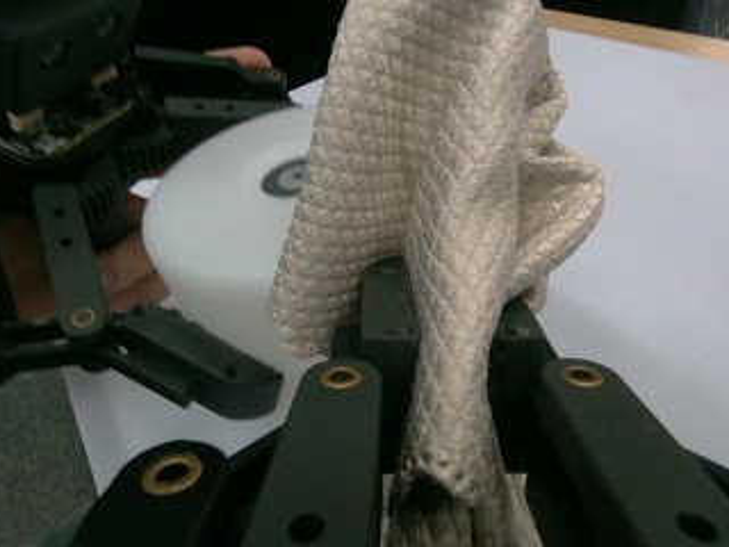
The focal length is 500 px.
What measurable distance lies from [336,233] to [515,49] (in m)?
0.043

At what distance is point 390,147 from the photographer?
86mm

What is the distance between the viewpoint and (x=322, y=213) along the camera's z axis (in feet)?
0.289

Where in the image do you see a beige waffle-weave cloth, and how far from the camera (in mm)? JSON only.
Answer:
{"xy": [445, 194], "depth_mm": 83}

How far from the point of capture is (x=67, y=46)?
0.154m

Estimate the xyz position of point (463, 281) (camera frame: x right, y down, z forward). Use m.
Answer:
(0.016, 0.001, 0.080)

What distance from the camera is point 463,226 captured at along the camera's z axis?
0.082m

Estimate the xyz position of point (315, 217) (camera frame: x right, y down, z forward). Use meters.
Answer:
(-0.009, -0.010, 0.089)

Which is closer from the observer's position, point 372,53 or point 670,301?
point 372,53

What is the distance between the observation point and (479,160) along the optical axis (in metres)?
0.080

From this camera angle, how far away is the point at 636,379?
20.0 centimetres

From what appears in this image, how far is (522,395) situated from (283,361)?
79 mm

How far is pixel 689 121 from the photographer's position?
0.325 metres

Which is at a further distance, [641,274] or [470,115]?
[641,274]

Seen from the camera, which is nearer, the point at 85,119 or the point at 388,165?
the point at 388,165

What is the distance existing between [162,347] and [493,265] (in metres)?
0.104

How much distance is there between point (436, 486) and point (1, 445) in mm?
1376

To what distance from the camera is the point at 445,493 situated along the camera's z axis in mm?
75
